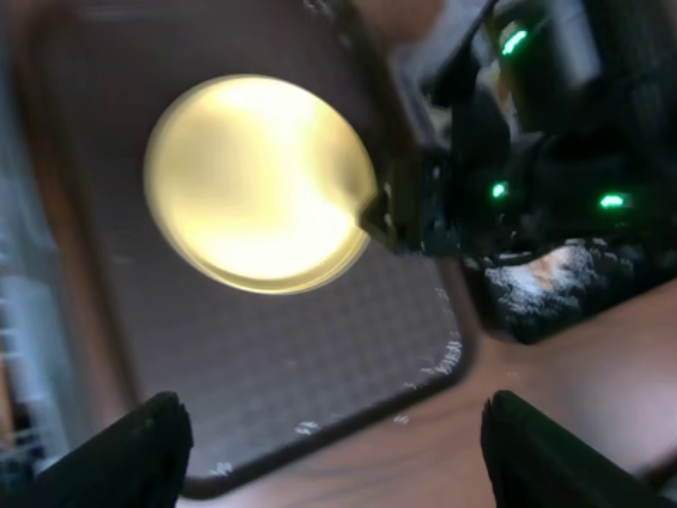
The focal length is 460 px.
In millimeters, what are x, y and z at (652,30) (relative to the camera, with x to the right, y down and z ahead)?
(126, -90, 184)

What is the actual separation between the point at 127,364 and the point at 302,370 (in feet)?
0.433

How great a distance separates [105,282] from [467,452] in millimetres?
336

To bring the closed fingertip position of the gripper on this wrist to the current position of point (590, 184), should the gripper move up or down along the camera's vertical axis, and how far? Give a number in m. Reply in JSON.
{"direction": "up", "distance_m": 0.065}

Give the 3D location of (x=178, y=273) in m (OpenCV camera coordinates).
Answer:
(-0.124, 0.015, 0.353)

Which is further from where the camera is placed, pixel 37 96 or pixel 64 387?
pixel 37 96

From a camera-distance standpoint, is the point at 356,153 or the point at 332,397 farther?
the point at 356,153

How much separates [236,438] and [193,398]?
0.044m

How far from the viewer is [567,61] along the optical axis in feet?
0.624

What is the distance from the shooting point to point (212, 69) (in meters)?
0.397

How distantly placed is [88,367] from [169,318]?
64mm

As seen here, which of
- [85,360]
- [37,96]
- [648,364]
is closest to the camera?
[85,360]

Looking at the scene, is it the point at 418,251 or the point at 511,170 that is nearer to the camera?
the point at 511,170

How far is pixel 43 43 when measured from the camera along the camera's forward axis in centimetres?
34.9

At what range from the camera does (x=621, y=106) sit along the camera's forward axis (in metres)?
0.186

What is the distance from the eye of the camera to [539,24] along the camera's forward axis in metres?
0.191

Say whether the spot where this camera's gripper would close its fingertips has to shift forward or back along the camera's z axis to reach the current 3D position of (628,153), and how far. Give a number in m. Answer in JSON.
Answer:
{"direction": "forward", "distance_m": 0.093}

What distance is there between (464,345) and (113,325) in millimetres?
300

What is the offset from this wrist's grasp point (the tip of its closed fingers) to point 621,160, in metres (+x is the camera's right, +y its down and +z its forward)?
(0.120, -0.073, 0.095)

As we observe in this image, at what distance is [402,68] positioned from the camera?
464 mm

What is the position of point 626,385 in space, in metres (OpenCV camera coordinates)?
(0.307, 0.140, 0.490)

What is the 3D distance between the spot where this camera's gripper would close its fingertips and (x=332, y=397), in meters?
0.293

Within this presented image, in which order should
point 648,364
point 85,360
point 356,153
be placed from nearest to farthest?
point 85,360 → point 356,153 → point 648,364

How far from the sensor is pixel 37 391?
22.3cm

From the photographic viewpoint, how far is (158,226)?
0.355 metres

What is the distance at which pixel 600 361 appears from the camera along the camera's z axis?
483 millimetres

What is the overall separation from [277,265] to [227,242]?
4.5 centimetres
